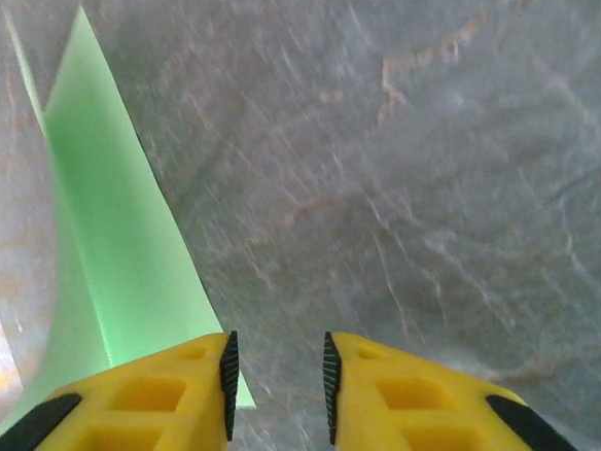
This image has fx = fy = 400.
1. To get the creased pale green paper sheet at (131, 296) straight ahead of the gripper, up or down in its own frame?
Down.
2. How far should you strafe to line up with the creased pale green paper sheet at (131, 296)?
8.3 centimetres left.
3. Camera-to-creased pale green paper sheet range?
22.0 centimetres.
